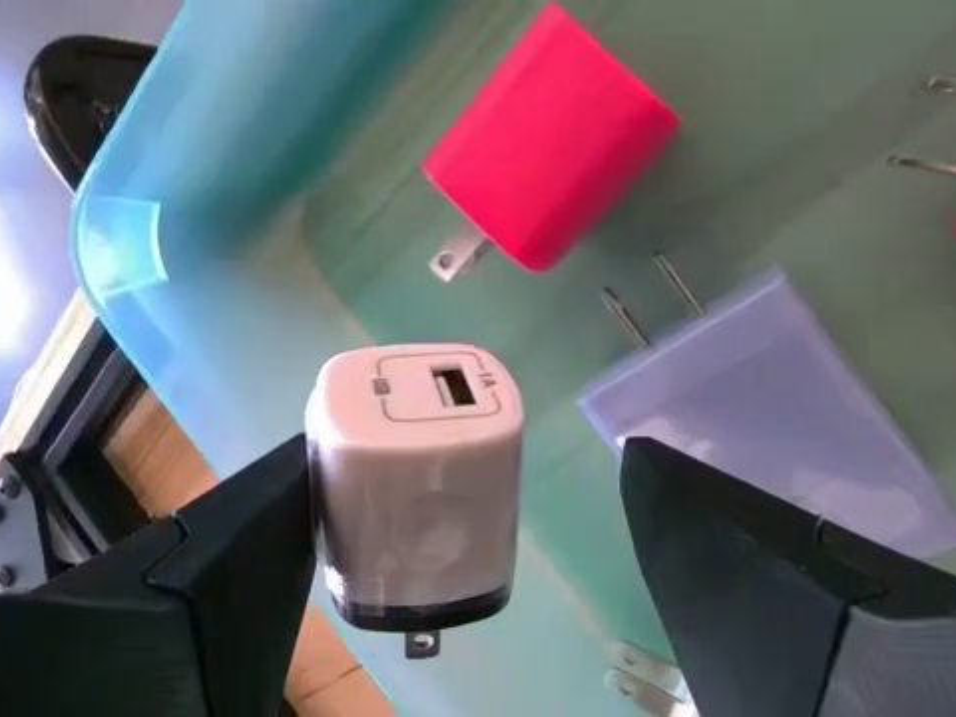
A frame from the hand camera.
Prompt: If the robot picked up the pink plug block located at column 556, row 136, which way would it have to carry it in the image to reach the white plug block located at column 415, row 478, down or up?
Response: down

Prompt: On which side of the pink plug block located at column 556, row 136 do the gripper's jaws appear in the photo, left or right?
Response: left

